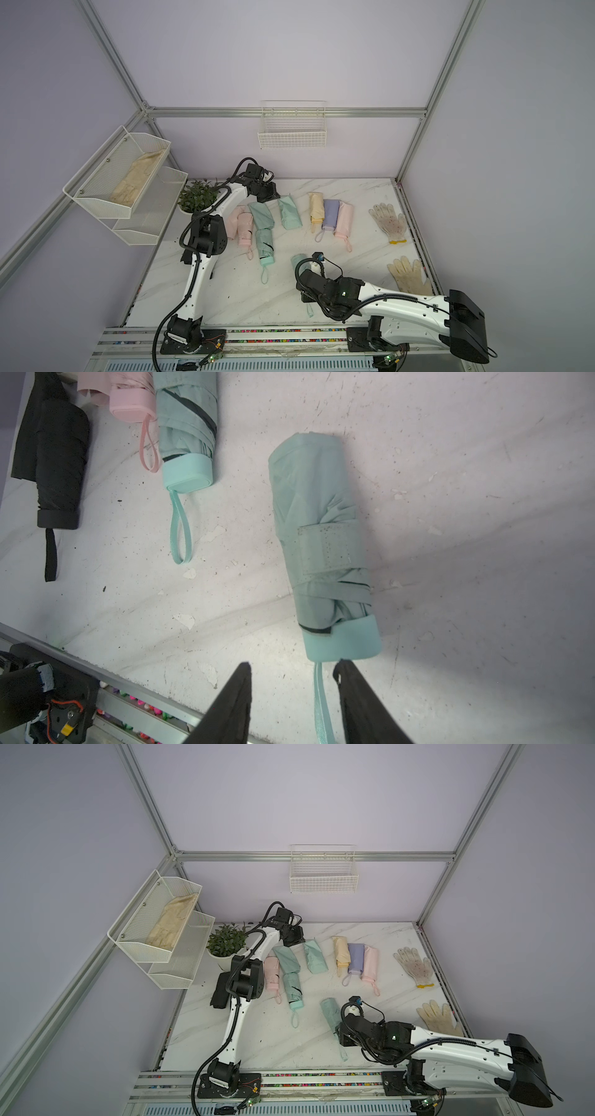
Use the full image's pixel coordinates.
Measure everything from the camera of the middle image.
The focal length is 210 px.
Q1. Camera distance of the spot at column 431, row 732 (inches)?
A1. Around 6 in.

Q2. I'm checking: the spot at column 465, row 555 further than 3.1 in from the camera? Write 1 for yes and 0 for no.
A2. 1

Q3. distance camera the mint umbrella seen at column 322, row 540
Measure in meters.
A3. Its depth is about 0.15 m.

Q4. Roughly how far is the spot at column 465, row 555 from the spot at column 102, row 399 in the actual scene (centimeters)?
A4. Approximately 48 cm.

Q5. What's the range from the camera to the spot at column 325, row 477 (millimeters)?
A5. Around 161 mm.

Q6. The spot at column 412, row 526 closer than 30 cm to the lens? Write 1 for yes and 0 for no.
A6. 1

